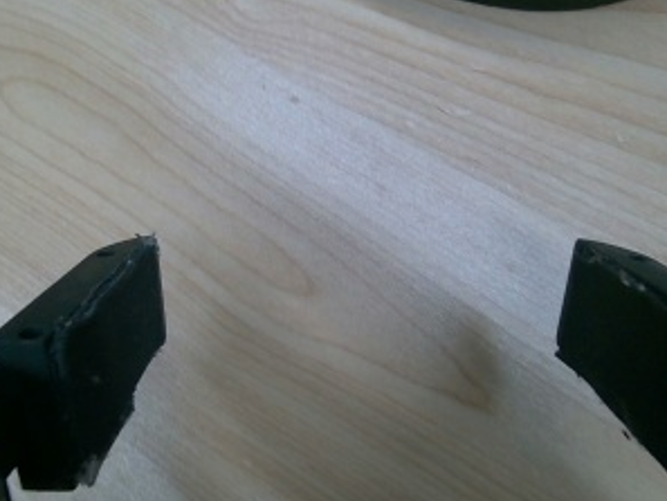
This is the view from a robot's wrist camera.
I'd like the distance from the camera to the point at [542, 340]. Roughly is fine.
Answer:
About 12 centimetres.
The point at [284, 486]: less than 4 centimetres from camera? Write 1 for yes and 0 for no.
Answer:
0
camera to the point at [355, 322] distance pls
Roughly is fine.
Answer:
About 12 centimetres.
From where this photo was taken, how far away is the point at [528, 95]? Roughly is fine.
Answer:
About 14 centimetres.
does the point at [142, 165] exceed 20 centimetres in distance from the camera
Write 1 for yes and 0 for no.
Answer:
0
